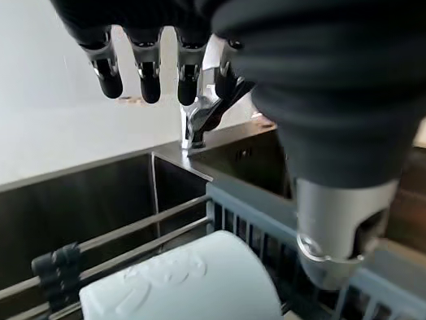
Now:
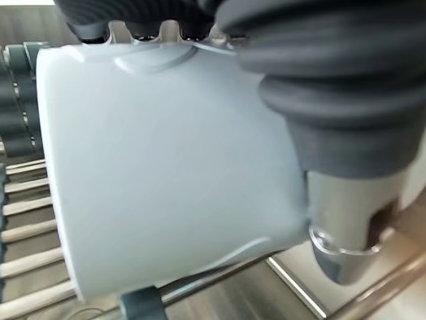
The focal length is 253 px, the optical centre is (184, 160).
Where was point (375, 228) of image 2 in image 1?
on the gripper
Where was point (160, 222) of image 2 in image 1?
out of view
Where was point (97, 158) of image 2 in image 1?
out of view
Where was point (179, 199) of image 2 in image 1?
out of view
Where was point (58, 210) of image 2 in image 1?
out of view
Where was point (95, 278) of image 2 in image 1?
out of view
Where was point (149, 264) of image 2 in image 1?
out of view
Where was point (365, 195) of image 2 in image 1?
on the gripper
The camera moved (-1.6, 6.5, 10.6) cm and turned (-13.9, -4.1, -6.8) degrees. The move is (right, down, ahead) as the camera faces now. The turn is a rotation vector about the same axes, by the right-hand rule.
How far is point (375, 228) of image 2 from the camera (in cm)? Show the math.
In image 1: it moves with the camera, so can't triangulate
Estimated depth ≈ 7.0 cm
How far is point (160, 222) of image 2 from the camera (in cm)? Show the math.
In image 1: out of view, so can't triangulate
Estimated depth ≈ 6.8 cm
